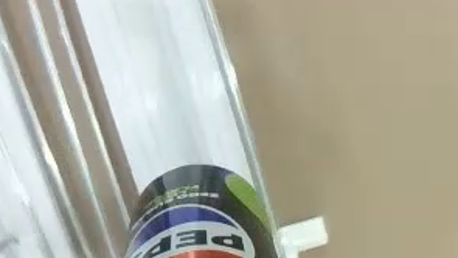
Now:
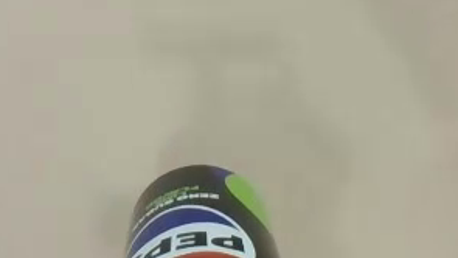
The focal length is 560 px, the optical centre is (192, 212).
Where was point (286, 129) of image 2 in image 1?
out of view
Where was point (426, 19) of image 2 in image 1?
out of view
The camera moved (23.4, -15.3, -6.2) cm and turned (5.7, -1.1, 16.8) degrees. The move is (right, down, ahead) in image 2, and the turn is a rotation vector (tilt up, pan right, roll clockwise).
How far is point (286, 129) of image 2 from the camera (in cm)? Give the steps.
Match in image 1: out of view, so can't triangulate
Depth ≈ 36.2 cm
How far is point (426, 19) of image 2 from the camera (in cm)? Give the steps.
Match in image 1: out of view, so can't triangulate
Depth ≈ 35.3 cm
